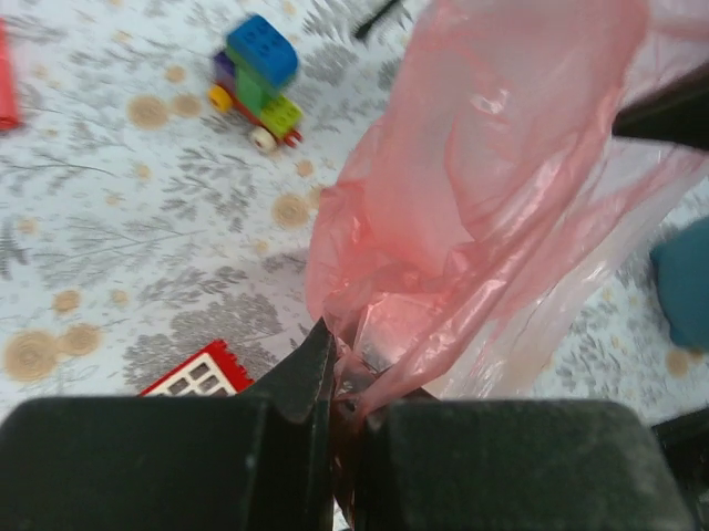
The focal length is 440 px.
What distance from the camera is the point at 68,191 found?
42.3cm

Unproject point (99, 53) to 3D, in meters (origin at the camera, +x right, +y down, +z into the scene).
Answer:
(-0.262, -0.230, 0.456)

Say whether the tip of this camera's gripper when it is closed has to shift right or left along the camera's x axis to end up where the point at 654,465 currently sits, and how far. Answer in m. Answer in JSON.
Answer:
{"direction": "right", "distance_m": 0.024}

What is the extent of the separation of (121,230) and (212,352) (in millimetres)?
155

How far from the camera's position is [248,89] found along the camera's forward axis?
422 mm

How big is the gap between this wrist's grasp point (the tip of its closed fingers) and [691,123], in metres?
0.205

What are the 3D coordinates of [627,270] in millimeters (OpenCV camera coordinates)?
(392, 1, 598)

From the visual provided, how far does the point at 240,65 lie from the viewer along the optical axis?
1.304 ft

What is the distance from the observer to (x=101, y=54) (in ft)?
1.498

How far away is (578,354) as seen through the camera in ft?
1.804

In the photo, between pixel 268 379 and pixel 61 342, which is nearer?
pixel 268 379

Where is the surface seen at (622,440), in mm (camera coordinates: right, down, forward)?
(20, 13, 32)

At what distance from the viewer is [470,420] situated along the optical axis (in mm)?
33

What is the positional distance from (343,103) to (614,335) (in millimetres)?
463

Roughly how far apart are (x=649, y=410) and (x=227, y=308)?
0.553 m

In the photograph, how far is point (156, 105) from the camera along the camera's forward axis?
463mm

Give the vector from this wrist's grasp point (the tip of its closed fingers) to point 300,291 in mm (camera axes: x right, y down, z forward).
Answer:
(-47, 6, 318)

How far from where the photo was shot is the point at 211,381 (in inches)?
15.61

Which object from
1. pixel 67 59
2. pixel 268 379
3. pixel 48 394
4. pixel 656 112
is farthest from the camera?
pixel 67 59

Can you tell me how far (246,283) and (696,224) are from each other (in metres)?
0.586

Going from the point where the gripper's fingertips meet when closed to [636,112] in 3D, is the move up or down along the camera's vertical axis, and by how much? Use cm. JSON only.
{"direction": "up", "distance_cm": 9.8}

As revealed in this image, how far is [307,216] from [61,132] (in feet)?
0.857

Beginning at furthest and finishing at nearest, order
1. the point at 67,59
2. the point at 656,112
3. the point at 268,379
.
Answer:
the point at 67,59 → the point at 656,112 → the point at 268,379

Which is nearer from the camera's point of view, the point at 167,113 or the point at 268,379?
the point at 268,379

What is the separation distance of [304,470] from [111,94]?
0.510m

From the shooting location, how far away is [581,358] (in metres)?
0.549
